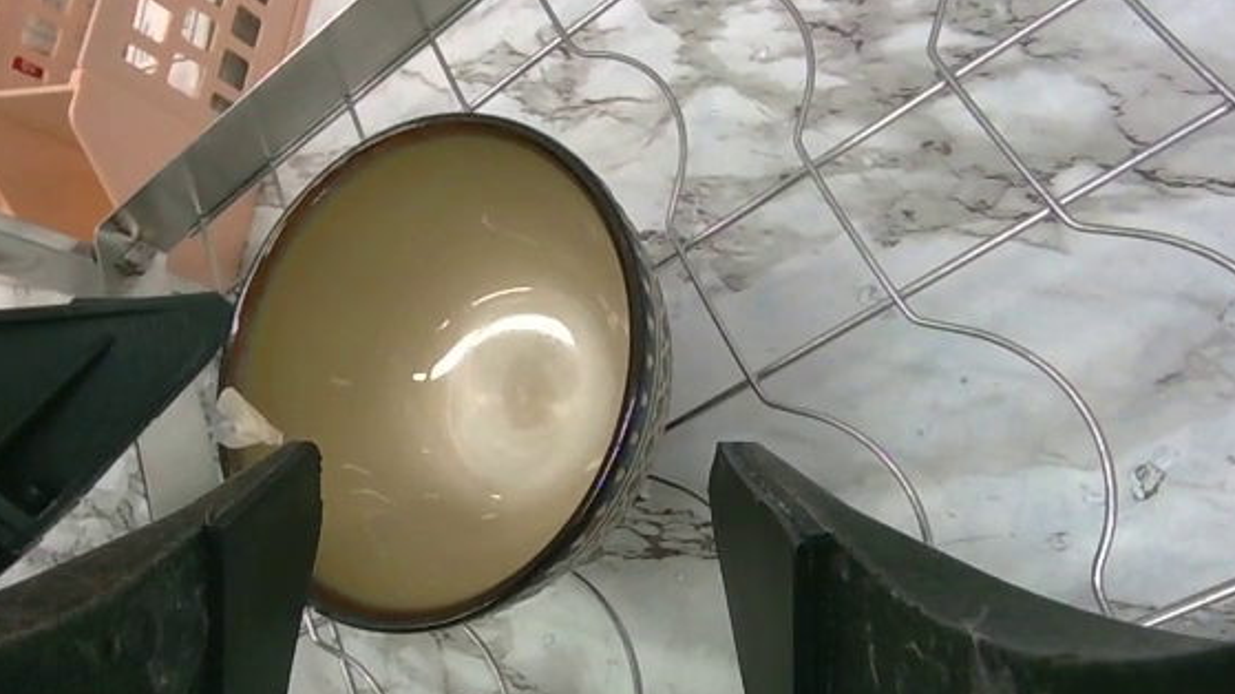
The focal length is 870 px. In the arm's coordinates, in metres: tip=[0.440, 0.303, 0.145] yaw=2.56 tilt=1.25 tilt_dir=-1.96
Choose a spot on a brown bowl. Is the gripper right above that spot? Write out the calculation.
Brown bowl: at (451, 323)
Going straight down, the gripper lands at: (595, 483)
Error right in the picture ≈ -0.049 m
Error up in the picture ≈ 0.049 m
Picture right, in the arm's axes = (cos(yaw), sin(yaw)) = (cos(2.56), sin(2.56)) = (-0.836, 0.549)
Picture up, in the arm's axes = (-sin(yaw), cos(yaw)) = (-0.549, -0.836)
Move = error right × picture right + error up × picture up = -0.049 × (-0.836, 0.549) + 0.049 × (-0.549, -0.836) = (0.014, -0.068) m
New position = tip + move = (0.440, 0.303) + (0.014, -0.068) = (0.454, 0.235) m
Distance to move = √(0.014² + (-0.068)²) = 0.069 m
Lined up (within 0.02 m)? 0.069 ≥ 0.02, so no
